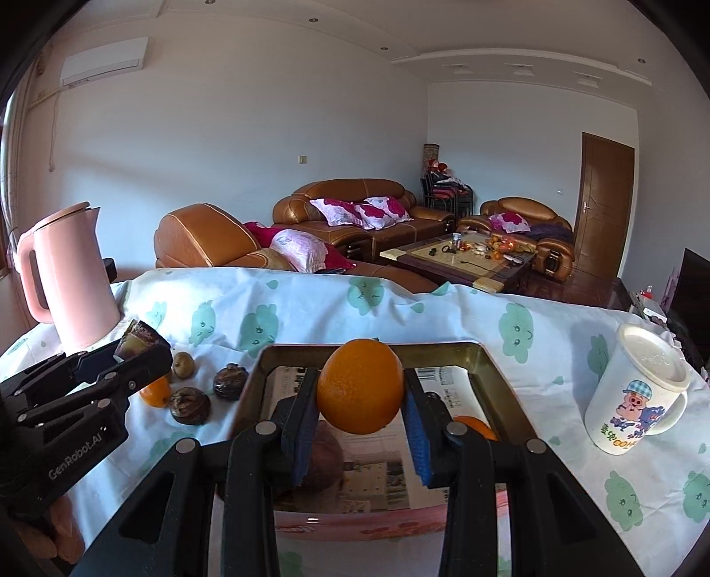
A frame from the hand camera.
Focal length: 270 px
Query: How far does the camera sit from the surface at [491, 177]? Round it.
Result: Approx. 3.5 meters
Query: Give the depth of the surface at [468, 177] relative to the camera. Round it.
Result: Approx. 3.8 meters
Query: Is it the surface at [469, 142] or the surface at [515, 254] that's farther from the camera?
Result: The surface at [469, 142]
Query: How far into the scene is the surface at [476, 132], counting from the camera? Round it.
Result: Approx. 3.4 meters
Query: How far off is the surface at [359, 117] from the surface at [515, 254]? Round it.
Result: Approx. 2.6 meters
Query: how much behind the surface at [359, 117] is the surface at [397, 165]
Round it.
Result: Approx. 0.8 meters
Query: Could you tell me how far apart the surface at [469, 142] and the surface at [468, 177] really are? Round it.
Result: Approx. 0.6 meters
